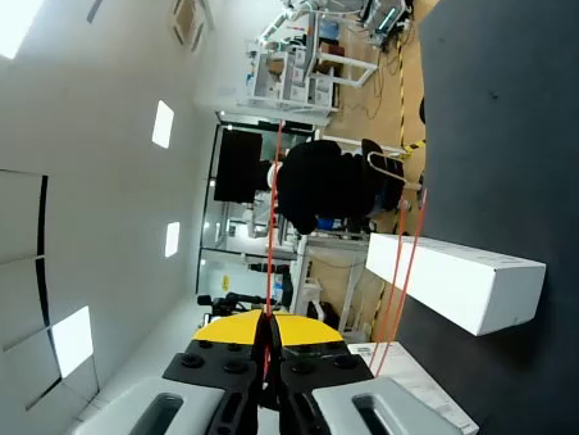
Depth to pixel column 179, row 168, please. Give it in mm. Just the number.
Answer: 4386
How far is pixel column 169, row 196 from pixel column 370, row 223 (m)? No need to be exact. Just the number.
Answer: 3.23
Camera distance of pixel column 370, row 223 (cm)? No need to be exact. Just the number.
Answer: 250
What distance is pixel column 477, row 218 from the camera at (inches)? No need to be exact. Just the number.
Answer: 13
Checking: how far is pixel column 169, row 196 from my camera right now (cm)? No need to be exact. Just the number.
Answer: 415
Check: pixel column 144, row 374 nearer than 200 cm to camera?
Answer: No.
